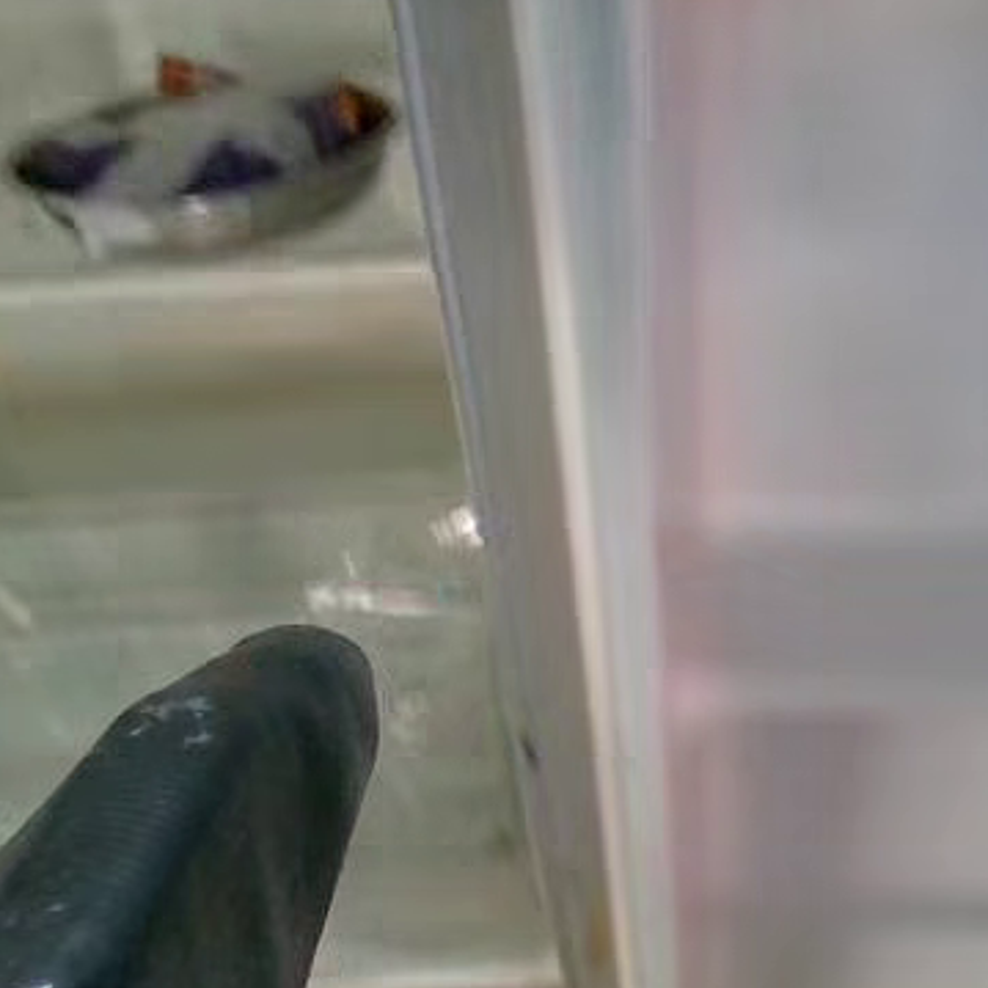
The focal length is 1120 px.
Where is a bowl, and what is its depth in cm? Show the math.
Position in the image: (202, 160)
Edge pixels: (56, 217), (386, 102)
Apparent size = sqrt((386 - 56)**2 + (217 - 102)**2) = 349 px
Physical size ~ 14.9 cm
Depth = focal length * physical size / apparent size = 1120 * 14.9 / 349 = 47.8 cm
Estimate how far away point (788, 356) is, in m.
0.25
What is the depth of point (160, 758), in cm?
7.0
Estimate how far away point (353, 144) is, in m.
0.46
